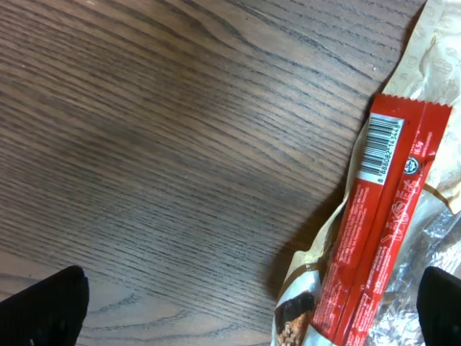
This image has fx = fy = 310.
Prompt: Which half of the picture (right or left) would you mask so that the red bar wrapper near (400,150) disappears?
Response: right

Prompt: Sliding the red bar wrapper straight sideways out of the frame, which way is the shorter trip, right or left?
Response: right

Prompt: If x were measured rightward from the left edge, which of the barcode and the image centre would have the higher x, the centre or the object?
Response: the object

